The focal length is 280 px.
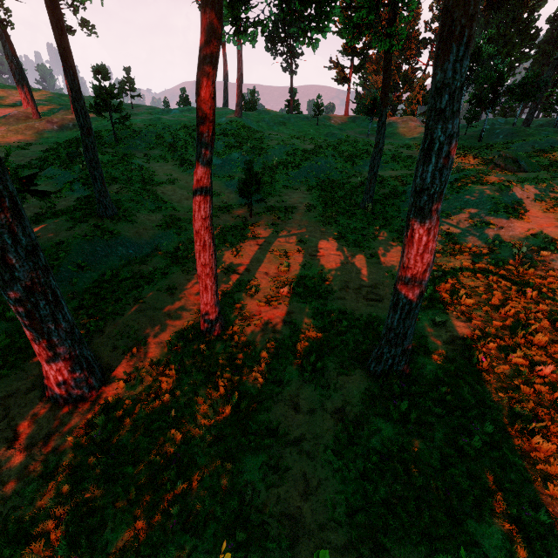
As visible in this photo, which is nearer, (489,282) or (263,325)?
(263,325)

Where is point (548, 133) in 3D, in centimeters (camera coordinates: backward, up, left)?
(-2908, 1513, -2812)

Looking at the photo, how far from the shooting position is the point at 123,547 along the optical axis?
508 cm

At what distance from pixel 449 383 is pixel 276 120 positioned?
133 feet

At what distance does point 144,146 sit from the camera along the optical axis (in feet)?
94.0

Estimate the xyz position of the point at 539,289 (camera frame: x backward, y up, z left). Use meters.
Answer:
(-10.34, -0.40, -9.64)

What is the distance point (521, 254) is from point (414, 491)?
1047 centimetres

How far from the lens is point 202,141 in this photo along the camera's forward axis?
22.4 ft

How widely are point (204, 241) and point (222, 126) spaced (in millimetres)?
29760

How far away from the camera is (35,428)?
266 inches

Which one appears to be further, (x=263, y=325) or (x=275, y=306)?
(x=275, y=306)

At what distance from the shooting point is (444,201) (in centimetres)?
1595

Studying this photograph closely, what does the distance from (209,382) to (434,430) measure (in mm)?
5896

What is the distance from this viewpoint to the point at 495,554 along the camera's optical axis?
489 centimetres

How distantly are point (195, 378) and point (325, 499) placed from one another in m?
4.41

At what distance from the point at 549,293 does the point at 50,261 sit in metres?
19.1

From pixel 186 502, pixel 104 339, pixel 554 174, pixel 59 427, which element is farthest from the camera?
pixel 554 174

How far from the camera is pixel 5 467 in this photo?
19.9 feet

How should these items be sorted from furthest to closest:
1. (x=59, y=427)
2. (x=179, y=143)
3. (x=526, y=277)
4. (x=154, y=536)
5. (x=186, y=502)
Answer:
(x=179, y=143)
(x=526, y=277)
(x=59, y=427)
(x=186, y=502)
(x=154, y=536)

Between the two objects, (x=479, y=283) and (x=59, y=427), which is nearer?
(x=59, y=427)

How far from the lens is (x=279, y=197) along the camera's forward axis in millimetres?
22094

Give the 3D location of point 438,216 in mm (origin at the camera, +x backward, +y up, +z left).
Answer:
(-5941, 1328, -3388)

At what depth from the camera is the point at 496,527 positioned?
16.9 ft
